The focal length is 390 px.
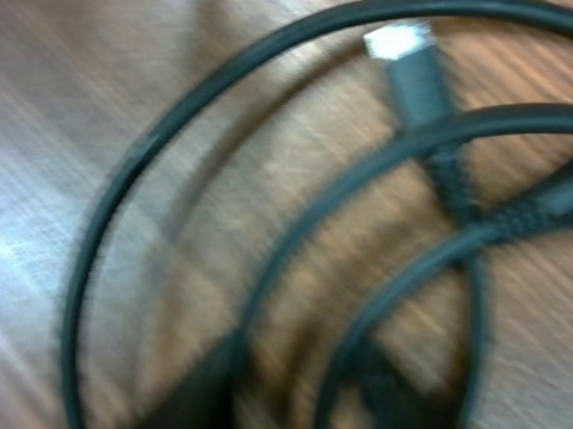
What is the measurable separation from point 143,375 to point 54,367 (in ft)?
0.09

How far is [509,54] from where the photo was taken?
0.10 meters

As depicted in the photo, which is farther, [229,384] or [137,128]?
[137,128]

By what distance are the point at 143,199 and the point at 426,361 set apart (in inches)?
3.37

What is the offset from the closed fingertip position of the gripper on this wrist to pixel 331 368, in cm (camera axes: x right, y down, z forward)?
(0.9, 0.5, 0.3)

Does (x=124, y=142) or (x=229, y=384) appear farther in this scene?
(x=124, y=142)

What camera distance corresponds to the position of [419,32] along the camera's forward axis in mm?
99

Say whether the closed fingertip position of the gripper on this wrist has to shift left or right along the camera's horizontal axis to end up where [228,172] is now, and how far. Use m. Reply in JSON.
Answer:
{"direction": "left", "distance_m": 0.018}

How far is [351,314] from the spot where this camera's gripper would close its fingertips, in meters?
0.02

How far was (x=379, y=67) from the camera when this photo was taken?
101 millimetres

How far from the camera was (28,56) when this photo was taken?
4.46 inches

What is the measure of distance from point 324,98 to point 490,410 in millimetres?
89

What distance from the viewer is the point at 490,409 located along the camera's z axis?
94mm

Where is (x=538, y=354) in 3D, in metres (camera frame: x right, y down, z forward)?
(0.062, 0.035, 0.093)

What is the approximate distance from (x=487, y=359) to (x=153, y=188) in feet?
0.32

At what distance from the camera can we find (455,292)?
0.10 meters

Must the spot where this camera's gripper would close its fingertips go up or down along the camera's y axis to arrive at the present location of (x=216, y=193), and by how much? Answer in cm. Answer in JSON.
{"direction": "up", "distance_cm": 4.0}

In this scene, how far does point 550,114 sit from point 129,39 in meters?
0.11

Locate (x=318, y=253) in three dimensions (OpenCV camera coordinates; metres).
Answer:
(0.008, 0.010, 0.100)

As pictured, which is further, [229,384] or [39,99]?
[39,99]

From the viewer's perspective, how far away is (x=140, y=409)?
10.4cm

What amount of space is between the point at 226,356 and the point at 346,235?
0.04 meters

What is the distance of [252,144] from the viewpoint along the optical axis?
10.4cm

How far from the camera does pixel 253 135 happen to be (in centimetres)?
10.4

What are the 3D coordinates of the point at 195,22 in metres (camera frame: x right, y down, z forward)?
(-0.025, -0.054, 0.108)
